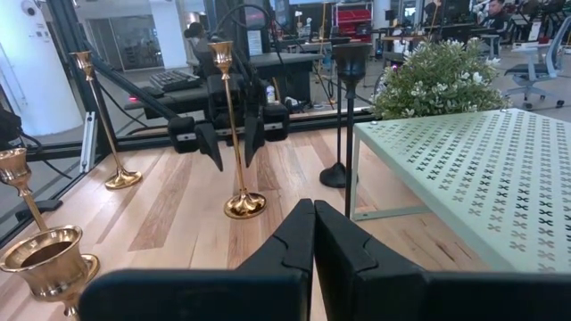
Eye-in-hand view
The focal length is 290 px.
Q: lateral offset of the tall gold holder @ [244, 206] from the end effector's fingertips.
7.2 centimetres to the left.
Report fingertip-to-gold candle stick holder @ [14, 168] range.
31.7 centimetres.
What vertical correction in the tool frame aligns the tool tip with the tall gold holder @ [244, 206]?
16.1 centimetres down.
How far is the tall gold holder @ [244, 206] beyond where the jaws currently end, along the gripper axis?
29.1 centimetres.
